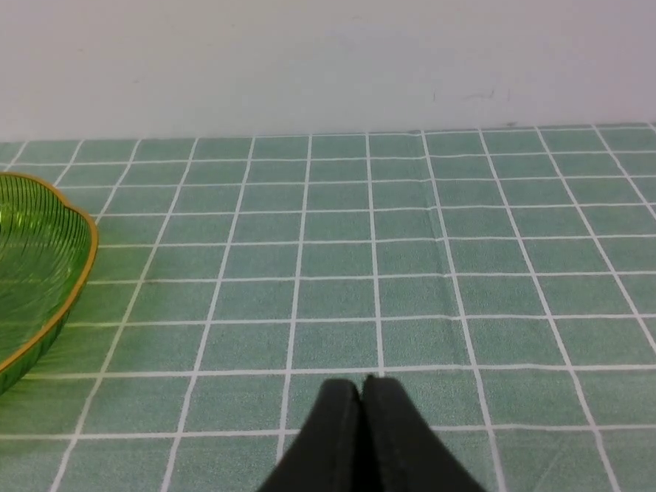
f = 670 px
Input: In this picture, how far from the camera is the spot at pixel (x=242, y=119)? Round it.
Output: approximately 57 cm
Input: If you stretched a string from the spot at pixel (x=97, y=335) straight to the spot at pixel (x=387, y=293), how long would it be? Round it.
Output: approximately 17 cm
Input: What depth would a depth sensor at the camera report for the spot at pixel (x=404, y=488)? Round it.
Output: approximately 8 cm
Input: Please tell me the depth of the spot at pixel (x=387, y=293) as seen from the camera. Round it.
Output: approximately 40 cm
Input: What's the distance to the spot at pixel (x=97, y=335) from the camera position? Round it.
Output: approximately 38 cm
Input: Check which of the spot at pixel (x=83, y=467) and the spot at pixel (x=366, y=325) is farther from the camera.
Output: the spot at pixel (x=366, y=325)
